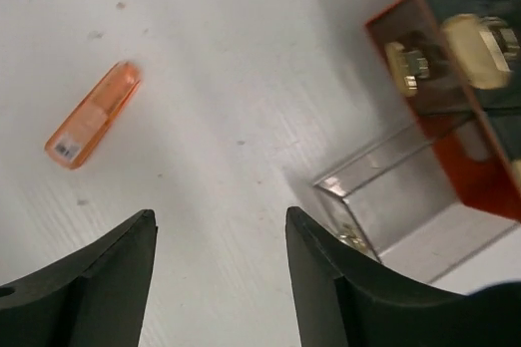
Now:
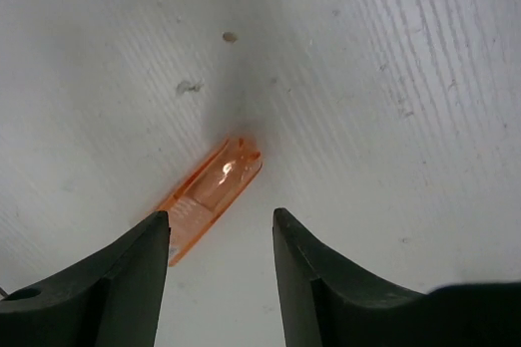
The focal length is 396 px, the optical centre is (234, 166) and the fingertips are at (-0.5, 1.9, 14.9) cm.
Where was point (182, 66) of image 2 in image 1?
[90, 22]
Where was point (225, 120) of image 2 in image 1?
[116, 56]
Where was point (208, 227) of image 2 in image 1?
[103, 132]
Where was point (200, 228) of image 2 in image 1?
[97, 130]
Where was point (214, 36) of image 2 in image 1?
[110, 4]
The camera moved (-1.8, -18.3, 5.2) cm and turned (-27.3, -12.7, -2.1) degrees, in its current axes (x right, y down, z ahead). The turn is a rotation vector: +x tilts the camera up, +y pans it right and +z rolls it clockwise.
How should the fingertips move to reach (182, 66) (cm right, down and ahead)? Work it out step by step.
In image 1: (90, 22)
Lens distortion: small
With the camera's turn undone = (90, 22) rotated by (27.3, 12.7, 2.1) degrees = (162, -247)
Shift in y = -247 - 66 = -313 px
Pixels from centre = -247 - 166 = -413 px
Depth = (focal length * move down - pixels from centre * move ahead) / shift = (396 * (-18.3) - (-413) * 5.2) / (-313) = (-7246.8 - (-2147.6)) / (-313) = -5099.2 / (-313) = 16.3 cm
Right of the camera = (x - centre x) * depth / focal length = (182 - 234) * 16.3 / 396 = -2.1 cm
Down from the camera = (y - centre y) * depth / focal length = (66 - 166) * 16.3 / 396 = -4.1 cm
From the fingertips = (right, down, depth) - fingertips = (-2.1, -4.1, 16.3) - (-0.5, 1.9, 14.9) = (-1.6, -6.0, 1.4) cm
Is that point where the fingertips would close? no
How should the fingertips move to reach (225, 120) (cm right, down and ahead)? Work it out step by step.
In image 1: (116, 56)
Lens distortion: small
With the camera's turn undone = (116, 56) rotated by (27.3, 12.7, 2.1) degrees = (197, -193)
Shift in y = -193 - 120 = -313 px
Pixels from centre = -193 - 166 = -359 px
Depth = (focal length * move down - pixels from centre * move ahead) / shift = (396 * (-18.3) - (-359) * 5.2) / (-313) = (-7246.8 - (-1866.8)) / (-313) = -5380 / (-313) = 17.2 cm
Right of the camera = (x - centre x) * depth / focal length = (225 - 234) * 17.2 / 396 = -0.4 cm
Down from the camera = (y - centre y) * depth / focal length = (120 - 166) * 17.2 / 396 = -2.0 cm
From the fingertips = (right, down, depth) - fingertips = (-0.4, -2.0, 17.2) - (-0.5, 1.9, 14.9) = (0.1, -3.9, 2.3) cm
Is that point where the fingertips would close? no
